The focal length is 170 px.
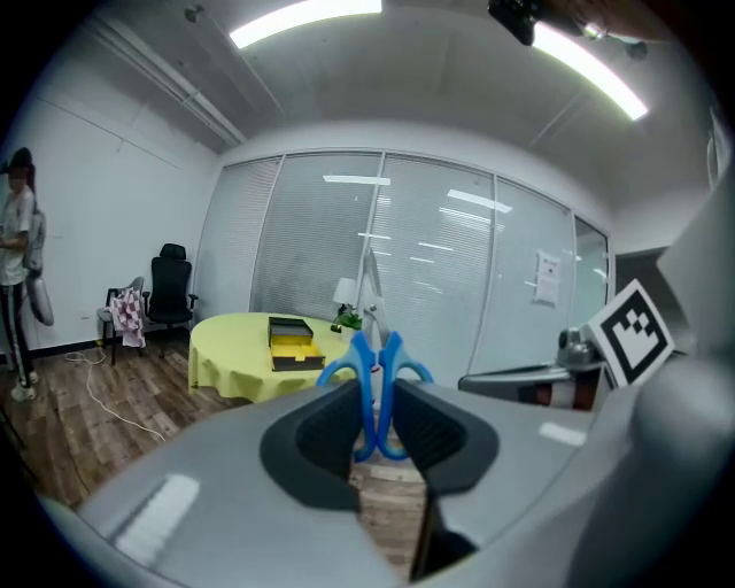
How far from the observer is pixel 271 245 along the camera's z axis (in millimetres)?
1521

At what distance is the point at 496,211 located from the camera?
4.248 ft

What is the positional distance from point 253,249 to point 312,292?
0.809 m

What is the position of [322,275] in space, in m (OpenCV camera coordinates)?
(-0.418, -0.160, 1.471)

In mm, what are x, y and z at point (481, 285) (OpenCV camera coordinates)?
(945, -68, 1322)

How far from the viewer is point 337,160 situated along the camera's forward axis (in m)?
1.452

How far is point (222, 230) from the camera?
1.588 meters

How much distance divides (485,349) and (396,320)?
83.5 cm

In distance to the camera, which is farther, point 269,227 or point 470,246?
point 269,227

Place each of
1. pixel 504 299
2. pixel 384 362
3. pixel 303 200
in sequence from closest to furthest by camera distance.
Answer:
pixel 384 362, pixel 504 299, pixel 303 200

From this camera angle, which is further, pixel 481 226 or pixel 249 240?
pixel 249 240

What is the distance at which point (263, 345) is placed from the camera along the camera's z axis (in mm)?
691

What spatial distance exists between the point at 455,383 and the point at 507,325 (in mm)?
688

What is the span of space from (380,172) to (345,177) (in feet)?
1.100

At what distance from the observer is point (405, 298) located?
54.80 inches

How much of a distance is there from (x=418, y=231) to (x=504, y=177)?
1.117 meters

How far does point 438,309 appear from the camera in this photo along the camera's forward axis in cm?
136.4

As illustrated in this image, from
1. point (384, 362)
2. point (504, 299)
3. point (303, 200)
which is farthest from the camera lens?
point (303, 200)

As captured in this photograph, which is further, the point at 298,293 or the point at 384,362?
the point at 298,293

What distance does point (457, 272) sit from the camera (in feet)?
4.413

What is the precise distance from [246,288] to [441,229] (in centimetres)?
193.5

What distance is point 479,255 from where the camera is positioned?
1.323 meters

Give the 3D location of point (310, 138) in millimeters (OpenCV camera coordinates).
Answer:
(-651, -1698, 1463)
